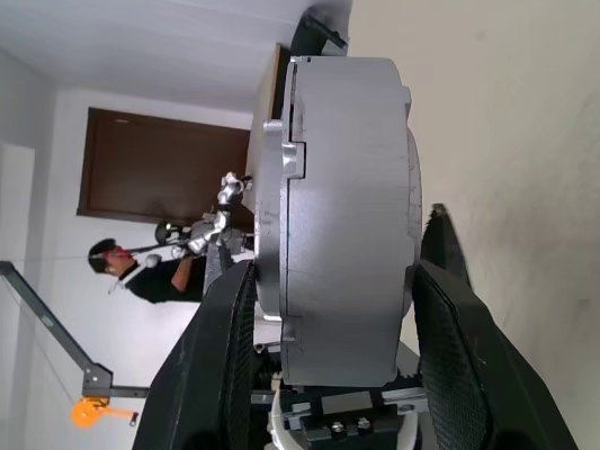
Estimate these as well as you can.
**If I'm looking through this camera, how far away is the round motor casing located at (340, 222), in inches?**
3.5

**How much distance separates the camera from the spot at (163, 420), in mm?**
63

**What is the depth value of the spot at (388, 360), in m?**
0.097

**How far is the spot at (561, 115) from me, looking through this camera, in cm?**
24.4

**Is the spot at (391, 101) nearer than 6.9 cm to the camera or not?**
no

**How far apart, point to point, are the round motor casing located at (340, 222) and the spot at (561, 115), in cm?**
21.4

